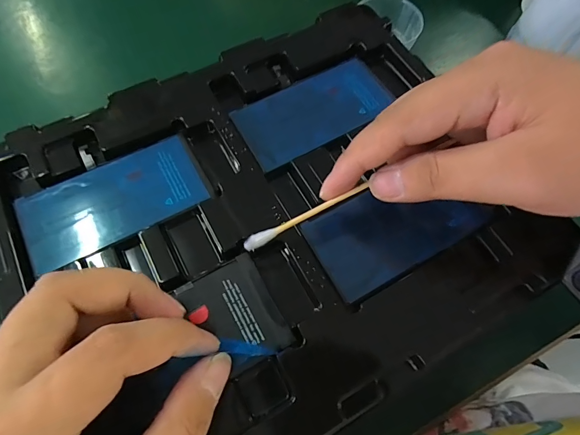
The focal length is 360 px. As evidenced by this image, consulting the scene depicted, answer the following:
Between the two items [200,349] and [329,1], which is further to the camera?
[329,1]

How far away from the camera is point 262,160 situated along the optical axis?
210mm

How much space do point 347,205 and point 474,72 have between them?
0.294 feet

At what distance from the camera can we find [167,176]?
0.666 feet

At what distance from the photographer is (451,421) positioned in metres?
0.257

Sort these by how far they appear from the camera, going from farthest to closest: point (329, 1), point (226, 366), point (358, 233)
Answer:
point (329, 1) > point (358, 233) > point (226, 366)

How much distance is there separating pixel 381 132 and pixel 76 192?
16.3 centimetres

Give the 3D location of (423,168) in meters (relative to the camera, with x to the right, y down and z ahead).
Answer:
(0.055, -0.020, 0.148)

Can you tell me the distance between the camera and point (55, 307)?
0.125 meters

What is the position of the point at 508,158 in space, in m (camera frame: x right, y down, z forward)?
(0.076, -0.021, 0.126)

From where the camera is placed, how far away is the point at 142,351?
12.2 cm

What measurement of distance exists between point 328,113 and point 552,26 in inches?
9.75

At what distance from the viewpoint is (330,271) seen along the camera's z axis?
18.6 cm

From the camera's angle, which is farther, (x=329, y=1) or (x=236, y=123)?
(x=329, y=1)

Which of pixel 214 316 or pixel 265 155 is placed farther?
pixel 265 155

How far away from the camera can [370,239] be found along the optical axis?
0.637 feet

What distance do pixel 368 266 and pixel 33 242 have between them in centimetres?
17.3

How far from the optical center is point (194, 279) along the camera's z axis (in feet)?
0.593

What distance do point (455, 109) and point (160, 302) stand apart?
0.449ft

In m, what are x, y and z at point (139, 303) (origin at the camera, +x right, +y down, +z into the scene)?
(-0.059, 0.034, 0.142)

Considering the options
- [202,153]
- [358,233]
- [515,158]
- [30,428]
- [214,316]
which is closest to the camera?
[30,428]

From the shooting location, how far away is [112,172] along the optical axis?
0.670 ft

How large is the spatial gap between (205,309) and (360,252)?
0.276 ft
